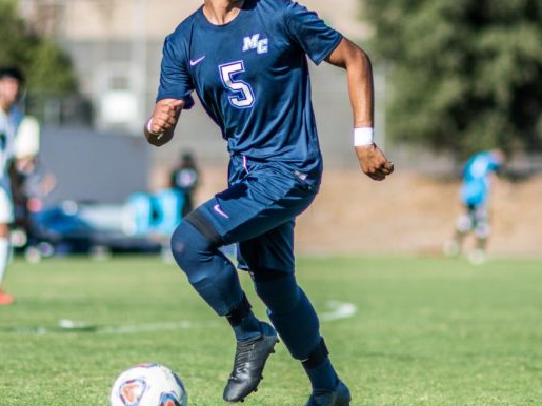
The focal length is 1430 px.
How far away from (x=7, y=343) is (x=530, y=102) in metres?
31.4

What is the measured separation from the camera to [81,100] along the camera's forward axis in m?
43.3

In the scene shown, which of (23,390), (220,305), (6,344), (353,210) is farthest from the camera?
(353,210)

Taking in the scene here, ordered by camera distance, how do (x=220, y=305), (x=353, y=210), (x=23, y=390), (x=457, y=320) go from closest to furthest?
1. (x=220, y=305)
2. (x=23, y=390)
3. (x=457, y=320)
4. (x=353, y=210)

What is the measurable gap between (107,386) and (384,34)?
34523mm

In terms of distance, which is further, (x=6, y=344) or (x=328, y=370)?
(x=6, y=344)

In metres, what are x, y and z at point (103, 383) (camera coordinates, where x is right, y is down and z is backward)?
(-0.93, 1.00, -7.97)

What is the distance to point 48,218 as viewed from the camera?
29.9 metres

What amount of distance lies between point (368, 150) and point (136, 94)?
37.9 metres

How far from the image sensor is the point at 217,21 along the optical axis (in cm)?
629

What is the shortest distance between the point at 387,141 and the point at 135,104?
24.8ft

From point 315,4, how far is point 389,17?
100 feet

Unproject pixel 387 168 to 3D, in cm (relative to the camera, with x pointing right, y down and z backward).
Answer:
(48, -14, -592)

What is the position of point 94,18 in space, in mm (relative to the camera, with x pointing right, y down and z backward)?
(-5887, -6149, -47578)

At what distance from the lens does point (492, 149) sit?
38.7 meters

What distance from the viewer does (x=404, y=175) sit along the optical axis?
40.9 metres

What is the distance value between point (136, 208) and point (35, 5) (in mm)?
19440

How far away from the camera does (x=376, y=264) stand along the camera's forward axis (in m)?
26.1

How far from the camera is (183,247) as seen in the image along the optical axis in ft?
20.2

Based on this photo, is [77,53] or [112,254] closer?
[112,254]

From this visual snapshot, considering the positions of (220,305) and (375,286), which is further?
(375,286)

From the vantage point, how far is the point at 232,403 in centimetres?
678

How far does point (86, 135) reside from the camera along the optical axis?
105 ft
